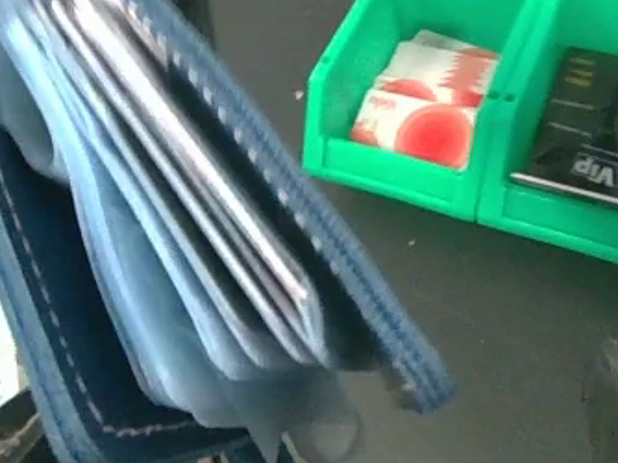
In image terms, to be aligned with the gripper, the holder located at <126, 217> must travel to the right.
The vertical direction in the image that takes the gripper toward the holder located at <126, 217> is up.
